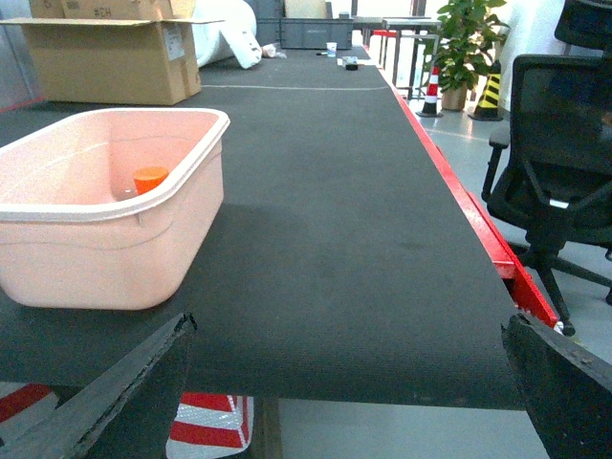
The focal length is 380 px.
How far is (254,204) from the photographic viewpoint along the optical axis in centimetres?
66.3

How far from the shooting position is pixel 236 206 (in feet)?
2.143

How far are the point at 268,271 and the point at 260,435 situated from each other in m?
0.814

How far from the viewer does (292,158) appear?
0.865 m

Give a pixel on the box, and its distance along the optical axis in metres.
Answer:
(105,238), 0.346 metres

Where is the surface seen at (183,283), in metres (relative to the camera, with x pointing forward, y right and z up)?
(0.469, -0.155, -0.055)

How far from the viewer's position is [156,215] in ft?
1.179

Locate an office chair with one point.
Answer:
[556, 163]

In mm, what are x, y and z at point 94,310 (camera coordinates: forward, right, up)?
(429, -241, -81)

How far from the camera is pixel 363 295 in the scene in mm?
455

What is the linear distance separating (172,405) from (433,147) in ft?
3.083

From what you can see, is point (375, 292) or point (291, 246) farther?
point (291, 246)

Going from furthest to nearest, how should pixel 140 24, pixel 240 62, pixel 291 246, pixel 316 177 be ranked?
pixel 240 62
pixel 140 24
pixel 316 177
pixel 291 246

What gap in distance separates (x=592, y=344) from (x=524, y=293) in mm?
1341

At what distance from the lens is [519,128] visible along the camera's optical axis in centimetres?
132.2

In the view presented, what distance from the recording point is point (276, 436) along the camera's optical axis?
1.120 m

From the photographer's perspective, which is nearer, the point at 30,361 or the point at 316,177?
the point at 30,361

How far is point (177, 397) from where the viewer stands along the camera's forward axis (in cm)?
9.2

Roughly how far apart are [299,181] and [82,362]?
0.481 m
